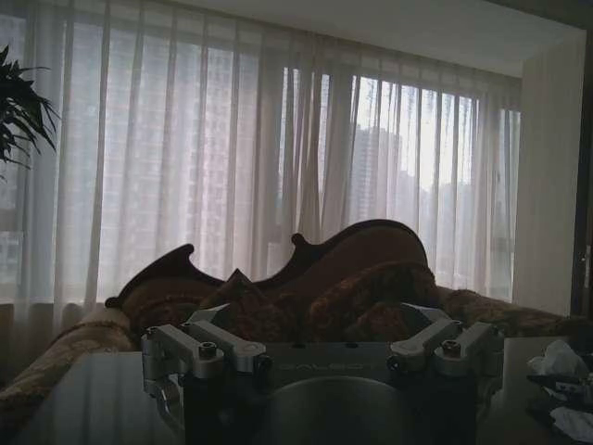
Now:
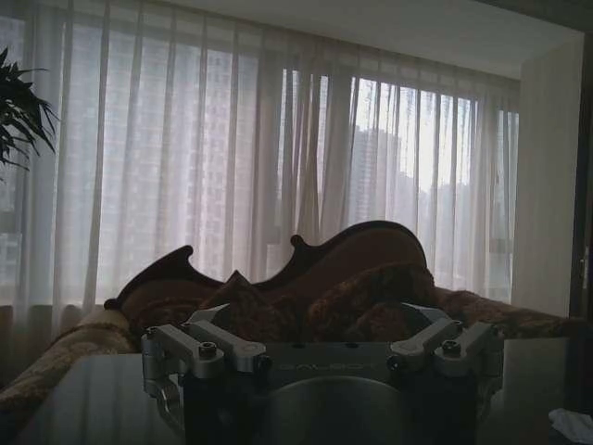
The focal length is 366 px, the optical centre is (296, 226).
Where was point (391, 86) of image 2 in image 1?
[392, 85]
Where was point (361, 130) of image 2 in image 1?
[362, 128]
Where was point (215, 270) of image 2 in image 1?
[216, 268]
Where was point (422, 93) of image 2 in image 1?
[424, 91]
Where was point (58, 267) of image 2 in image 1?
[59, 265]
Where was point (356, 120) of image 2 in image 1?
[357, 119]
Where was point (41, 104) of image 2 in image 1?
[42, 102]
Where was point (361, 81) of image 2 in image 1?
[362, 79]
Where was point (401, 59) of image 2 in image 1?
[402, 58]
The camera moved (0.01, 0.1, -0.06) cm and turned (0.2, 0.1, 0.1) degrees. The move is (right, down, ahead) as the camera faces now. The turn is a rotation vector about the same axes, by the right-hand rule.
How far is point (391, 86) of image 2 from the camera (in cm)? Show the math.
Same point in image 1: (392, 85)
Lens distortion: small
With the camera's turn undone = (392, 85) rotated by (-0.2, -0.1, -0.1) degrees = (391, 86)
Disparity in x = 391 - 391 = 0 px, too small to triangulate
Depth ~ 275.4 cm
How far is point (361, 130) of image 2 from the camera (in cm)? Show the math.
Same point in image 1: (362, 128)
Lens distortion: small
With the camera's turn undone = (362, 128) rotated by (-0.2, -0.1, -0.1) degrees = (361, 129)
Disparity in y = 129 - 130 = -1 px, too small to triangulate
Depth ~ 268.3 cm
